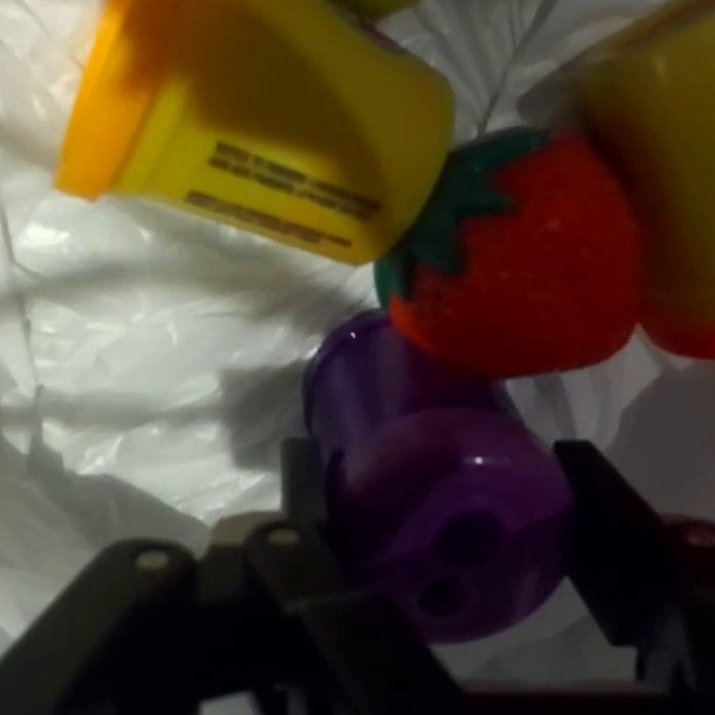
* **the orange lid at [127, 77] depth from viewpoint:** 12.2 cm.
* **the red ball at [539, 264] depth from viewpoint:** 13.9 cm.
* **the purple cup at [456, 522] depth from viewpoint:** 14.0 cm.
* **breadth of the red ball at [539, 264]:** 4.4 cm.
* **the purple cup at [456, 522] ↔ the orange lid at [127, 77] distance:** 8.5 cm.
